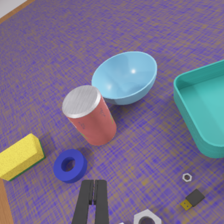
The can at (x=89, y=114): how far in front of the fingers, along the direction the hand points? ~18 centimeters.
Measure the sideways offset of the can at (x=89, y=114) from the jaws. Left by 2 centimeters.
